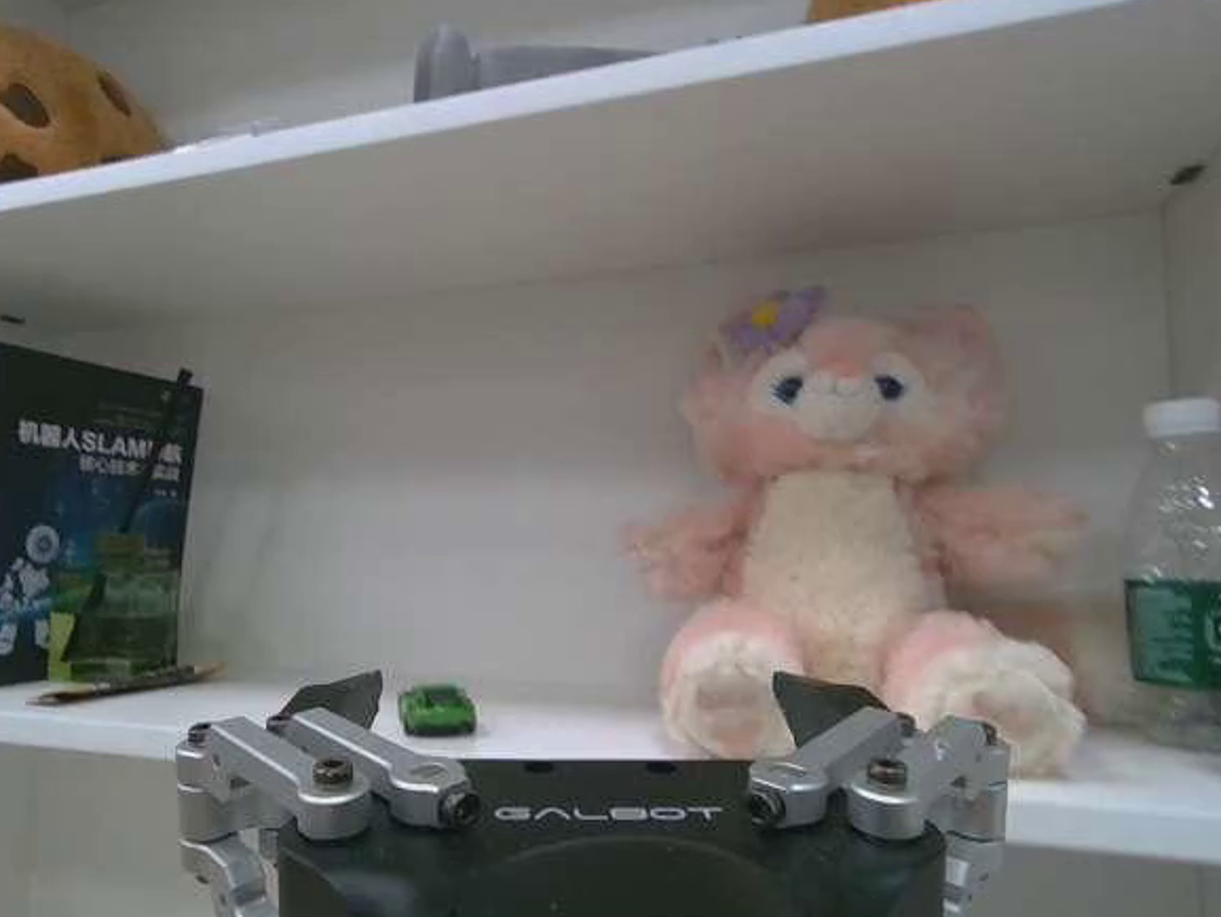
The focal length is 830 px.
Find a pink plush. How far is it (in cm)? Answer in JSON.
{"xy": [848, 429], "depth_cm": 46.8}
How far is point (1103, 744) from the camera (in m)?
0.42
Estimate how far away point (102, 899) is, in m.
0.77
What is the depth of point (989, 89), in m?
0.40
